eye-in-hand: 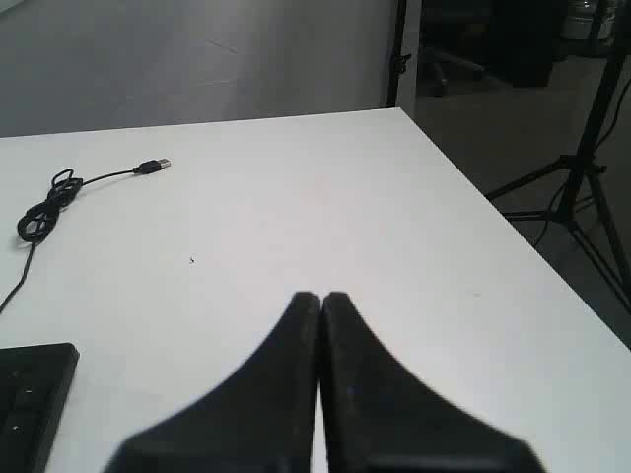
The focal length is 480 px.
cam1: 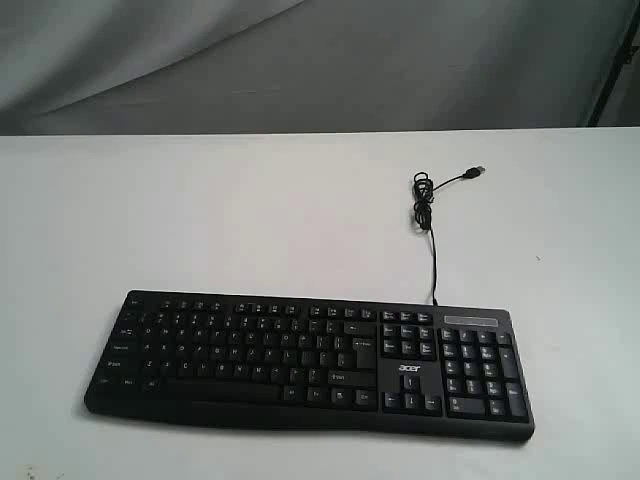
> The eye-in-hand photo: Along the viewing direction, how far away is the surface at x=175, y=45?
101.0 cm
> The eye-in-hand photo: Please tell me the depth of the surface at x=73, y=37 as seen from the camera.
95.2 cm
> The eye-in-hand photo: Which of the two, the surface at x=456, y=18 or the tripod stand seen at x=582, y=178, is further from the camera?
The surface at x=456, y=18
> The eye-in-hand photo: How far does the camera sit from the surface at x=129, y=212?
48.2 cm
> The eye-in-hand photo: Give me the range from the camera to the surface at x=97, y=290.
38.8 cm
